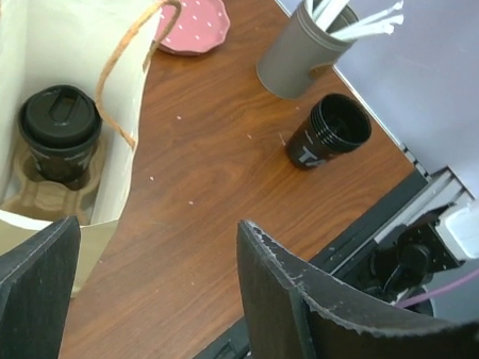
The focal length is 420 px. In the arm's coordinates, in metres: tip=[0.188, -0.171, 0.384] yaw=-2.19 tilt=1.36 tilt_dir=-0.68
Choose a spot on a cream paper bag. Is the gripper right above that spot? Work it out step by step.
Cream paper bag: at (69, 27)
Where the gripper would land: (69, 335)
Error right in the image ≈ -0.049 m
Error up in the image ≈ 0.249 m
Image right, in the arm's axes = (cos(yaw), sin(yaw)) = (cos(-2.19), sin(-2.19)) = (-0.580, -0.814)
Image up, in the arm's axes = (-sin(yaw), cos(yaw)) = (0.814, -0.580)
Move = error right × image right + error up × image up = -0.049 × (-0.580, -0.814) + 0.249 × (0.814, -0.580) = (0.231, -0.105) m
New position = tip + move = (0.188, -0.171) + (0.231, -0.105) = (0.419, -0.276) m
Distance to move = √(0.231² + (-0.105)²) = 0.254 m
Lined up (within 0.02 m)? 0.254 ≥ 0.02, so no
